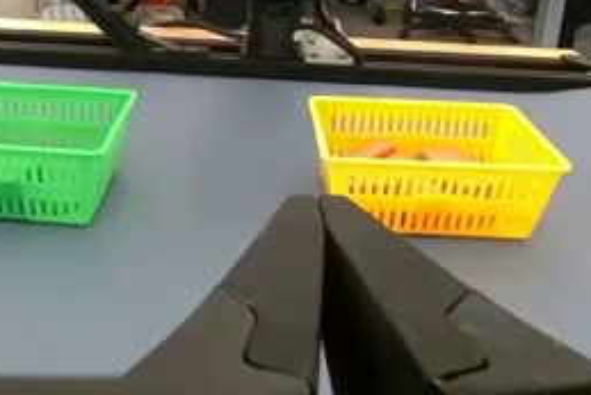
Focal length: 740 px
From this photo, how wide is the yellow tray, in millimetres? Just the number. 140
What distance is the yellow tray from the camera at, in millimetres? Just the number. 445
